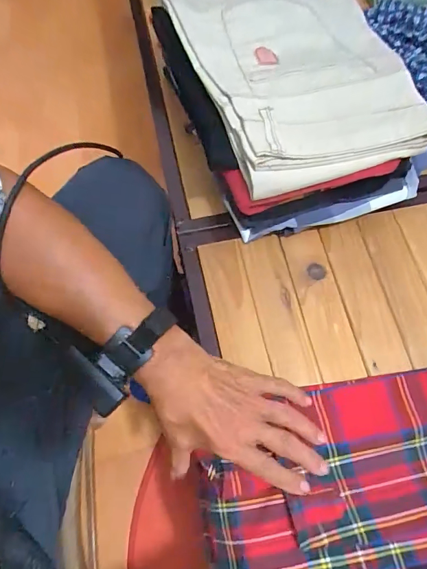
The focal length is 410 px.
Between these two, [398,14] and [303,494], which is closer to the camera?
[303,494]

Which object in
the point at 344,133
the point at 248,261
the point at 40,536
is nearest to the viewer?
the point at 40,536

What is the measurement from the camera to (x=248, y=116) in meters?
0.410

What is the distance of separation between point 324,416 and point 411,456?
92 mm

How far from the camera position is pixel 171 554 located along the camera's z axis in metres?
0.663

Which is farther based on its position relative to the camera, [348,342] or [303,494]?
[348,342]

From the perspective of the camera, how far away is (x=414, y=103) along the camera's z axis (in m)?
0.428

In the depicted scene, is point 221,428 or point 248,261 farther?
point 248,261

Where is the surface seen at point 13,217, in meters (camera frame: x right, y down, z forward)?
(-0.157, -0.053, 0.324)

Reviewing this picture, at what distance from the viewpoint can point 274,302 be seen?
0.470 metres

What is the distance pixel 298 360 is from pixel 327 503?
142 mm

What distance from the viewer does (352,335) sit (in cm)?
45.1

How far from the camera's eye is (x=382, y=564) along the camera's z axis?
361 mm

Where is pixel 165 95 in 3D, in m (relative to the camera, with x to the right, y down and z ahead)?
(-0.069, -0.275, 0.592)

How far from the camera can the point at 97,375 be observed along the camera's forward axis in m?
0.371

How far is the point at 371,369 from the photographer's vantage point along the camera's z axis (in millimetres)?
437

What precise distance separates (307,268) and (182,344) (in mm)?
190

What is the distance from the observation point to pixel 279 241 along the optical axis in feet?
1.595

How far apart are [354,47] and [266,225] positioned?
10.18 inches

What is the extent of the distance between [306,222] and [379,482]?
282 millimetres

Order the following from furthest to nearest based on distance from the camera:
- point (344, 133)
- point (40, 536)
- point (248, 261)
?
point (248, 261)
point (344, 133)
point (40, 536)

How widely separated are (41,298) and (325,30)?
477 mm

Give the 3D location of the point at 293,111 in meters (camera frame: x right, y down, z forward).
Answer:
(0.084, -0.181, 0.424)
